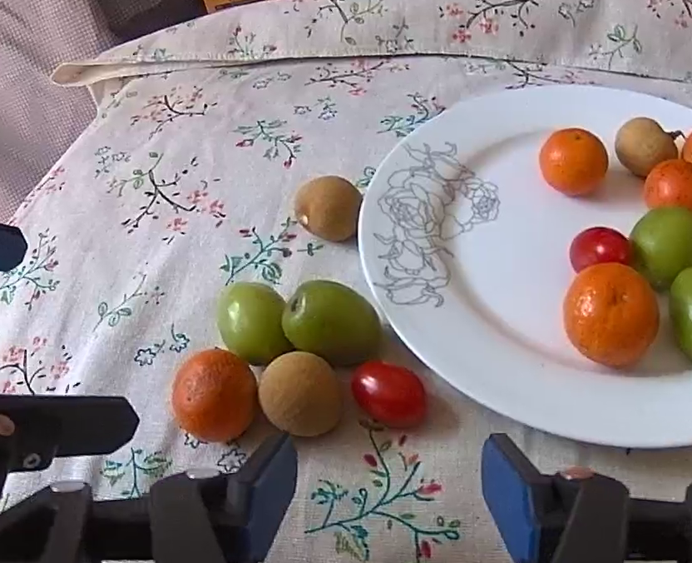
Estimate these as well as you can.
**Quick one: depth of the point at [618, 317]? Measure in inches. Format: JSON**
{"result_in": 7}

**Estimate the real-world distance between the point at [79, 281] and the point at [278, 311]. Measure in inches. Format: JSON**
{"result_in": 5}

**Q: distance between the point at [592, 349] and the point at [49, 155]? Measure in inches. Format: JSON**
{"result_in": 23}

